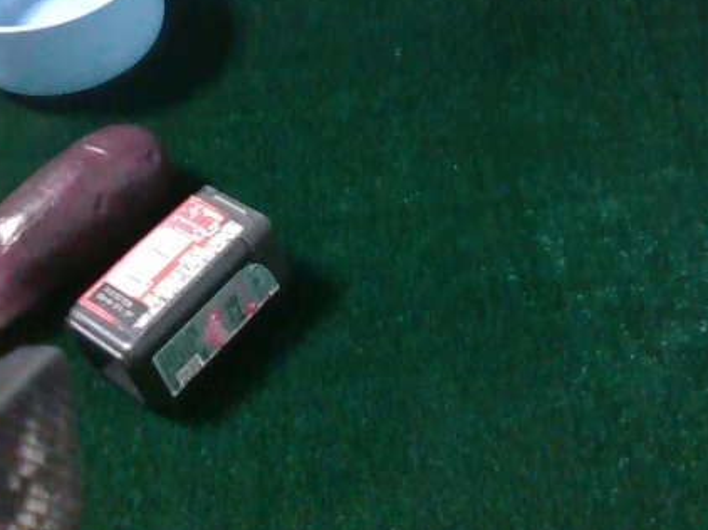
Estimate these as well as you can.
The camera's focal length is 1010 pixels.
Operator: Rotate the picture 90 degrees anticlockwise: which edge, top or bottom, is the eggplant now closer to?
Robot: Bottom
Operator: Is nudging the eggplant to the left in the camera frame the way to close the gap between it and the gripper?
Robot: No
